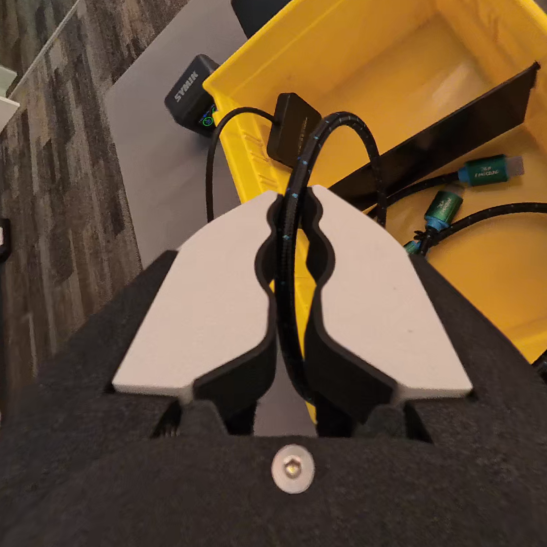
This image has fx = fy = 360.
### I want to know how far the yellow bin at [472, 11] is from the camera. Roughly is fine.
Around 21 centimeters.

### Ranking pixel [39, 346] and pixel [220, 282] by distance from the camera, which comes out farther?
Pixel [39, 346], I'd say.

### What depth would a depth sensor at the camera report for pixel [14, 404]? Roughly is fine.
Maybe 225 centimeters.

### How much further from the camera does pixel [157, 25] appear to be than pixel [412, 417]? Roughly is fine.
By about 167 centimeters.

